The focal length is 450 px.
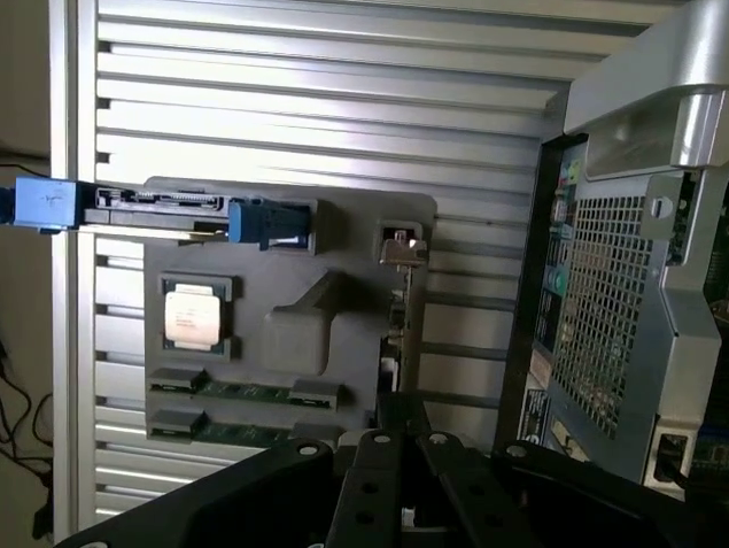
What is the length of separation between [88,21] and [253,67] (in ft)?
0.422

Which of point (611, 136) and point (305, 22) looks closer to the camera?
point (611, 136)

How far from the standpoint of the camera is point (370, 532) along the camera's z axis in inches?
2.81

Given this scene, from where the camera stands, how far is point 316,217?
11.64 inches

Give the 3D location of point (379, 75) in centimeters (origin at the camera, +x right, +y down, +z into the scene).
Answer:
(1.1, -14.2, 32.5)

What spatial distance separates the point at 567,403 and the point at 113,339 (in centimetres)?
34.2

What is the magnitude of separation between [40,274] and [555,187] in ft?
4.782

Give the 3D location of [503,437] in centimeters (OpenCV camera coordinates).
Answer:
(10.4, 12.3, 33.7)

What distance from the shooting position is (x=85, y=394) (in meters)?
0.376

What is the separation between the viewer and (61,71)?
1.113 feet

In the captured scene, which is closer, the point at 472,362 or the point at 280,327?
the point at 280,327

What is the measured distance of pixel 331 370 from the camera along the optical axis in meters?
0.349

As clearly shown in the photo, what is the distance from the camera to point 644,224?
0.581 ft

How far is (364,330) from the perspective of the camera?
0.344 metres

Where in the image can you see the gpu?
(400, 300)

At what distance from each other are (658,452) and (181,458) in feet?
1.145

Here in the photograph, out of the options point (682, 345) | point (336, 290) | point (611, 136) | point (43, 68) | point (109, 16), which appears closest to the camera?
point (682, 345)

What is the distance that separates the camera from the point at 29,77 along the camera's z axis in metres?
1.209
